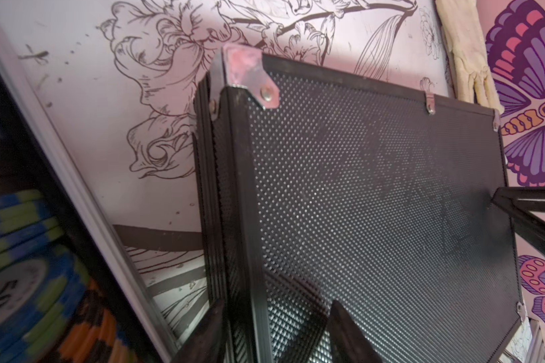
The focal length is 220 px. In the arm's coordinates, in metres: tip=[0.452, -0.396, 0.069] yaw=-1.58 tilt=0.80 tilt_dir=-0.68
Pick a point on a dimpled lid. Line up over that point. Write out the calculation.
Dimpled lid: at (366, 197)
Where the gripper would land: (279, 312)
Offset right in the image ≈ 0.048 m
Offset up in the image ≈ 0.047 m
Image right, in the arm's axes = (cos(yaw), sin(yaw)) = (cos(-1.58), sin(-1.58)) = (-0.009, -1.000)
Image up, in the arm's axes = (-sin(yaw), cos(yaw)) = (1.000, -0.009)
Move = offset right × image right + offset up × image up = 0.048 × (-0.009, -1.000) + 0.047 × (1.000, -0.009) = (0.047, -0.048) m
Goal = tip + move = (0.452, -0.396) + (0.047, -0.048) = (0.499, -0.444) m
Length of the move = √(0.047² + (-0.048)²) = 0.067 m
Lined up already (within 0.02 m)? 0.067 ≥ 0.02, so no
